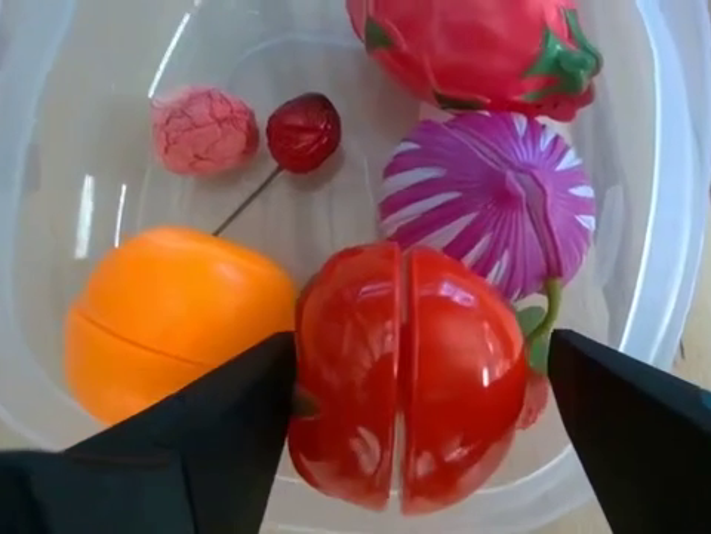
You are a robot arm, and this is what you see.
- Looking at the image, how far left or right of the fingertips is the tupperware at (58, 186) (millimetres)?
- left 114 millimetres
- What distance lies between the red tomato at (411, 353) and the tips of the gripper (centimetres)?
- 2.5 centimetres
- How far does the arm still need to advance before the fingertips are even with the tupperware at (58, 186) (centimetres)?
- 5.5 centimetres
